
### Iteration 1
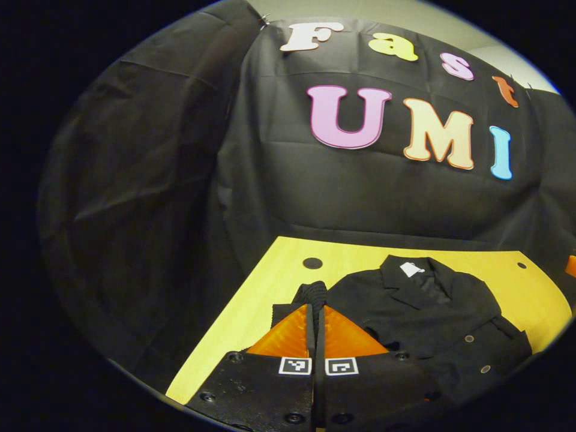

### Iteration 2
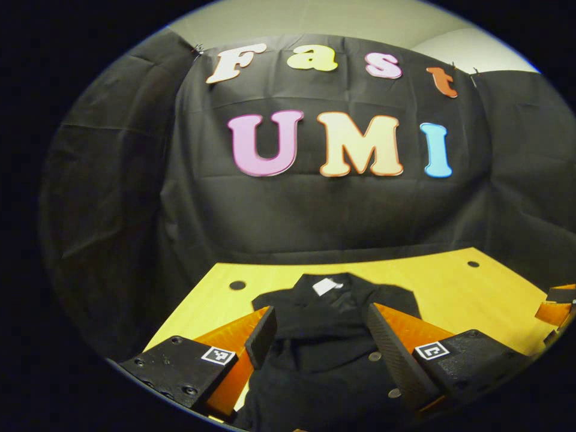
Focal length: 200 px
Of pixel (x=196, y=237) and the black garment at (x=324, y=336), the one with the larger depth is pixel (x=196, y=237).
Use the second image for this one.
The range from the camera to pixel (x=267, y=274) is 56.3 centimetres.
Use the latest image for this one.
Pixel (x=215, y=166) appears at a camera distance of 76.7 centimetres.
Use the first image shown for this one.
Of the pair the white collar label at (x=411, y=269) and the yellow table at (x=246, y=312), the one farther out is the white collar label.
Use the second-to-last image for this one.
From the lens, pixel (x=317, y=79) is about 57.9 centimetres away.
